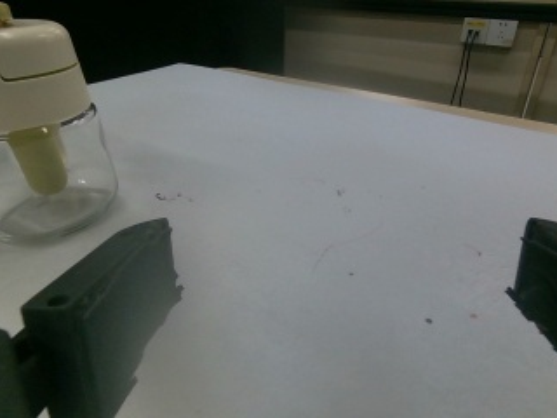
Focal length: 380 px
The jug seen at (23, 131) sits 21.4 centimetres from the camera.
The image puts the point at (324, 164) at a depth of 31.7 centimetres.
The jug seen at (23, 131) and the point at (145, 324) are 18.5 centimetres apart.
